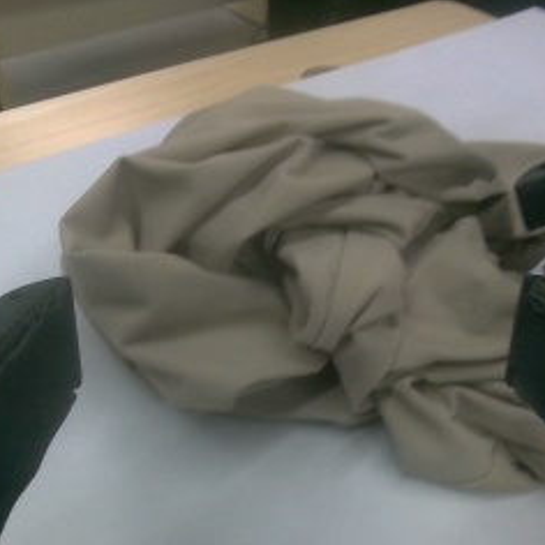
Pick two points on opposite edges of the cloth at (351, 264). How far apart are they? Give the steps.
Real size ~ 11.4 cm
Edge pixels: (311, 419), (393, 106)
Size in pixels = sqrt((393 - 311)**2 + (419 - 106)**2) = 324 px
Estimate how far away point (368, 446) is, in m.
0.179
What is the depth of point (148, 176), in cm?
16.6
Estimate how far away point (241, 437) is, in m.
0.179
